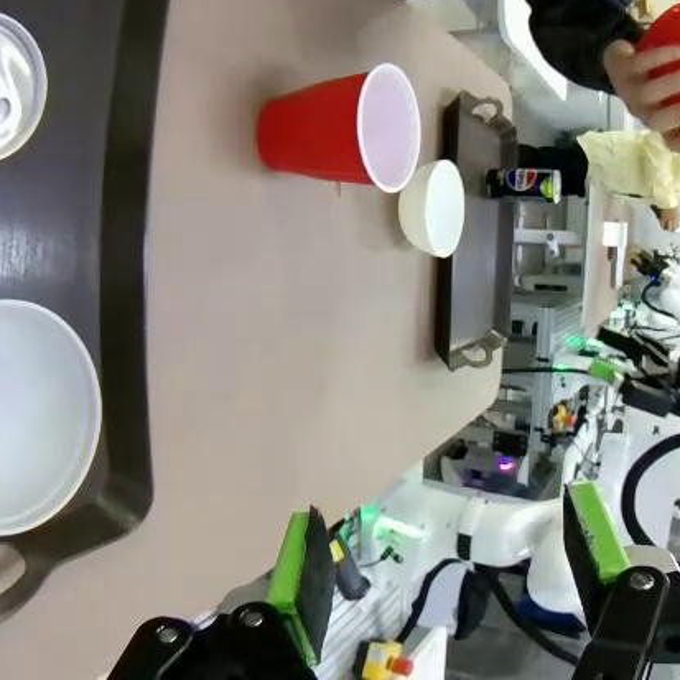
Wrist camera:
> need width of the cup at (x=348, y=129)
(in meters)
0.081 m
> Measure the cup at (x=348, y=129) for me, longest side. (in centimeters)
12.5 cm
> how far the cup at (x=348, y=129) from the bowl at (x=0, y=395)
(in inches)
11.0 in
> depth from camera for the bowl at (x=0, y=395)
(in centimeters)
26.3 cm
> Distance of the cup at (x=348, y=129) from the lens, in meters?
0.400 m
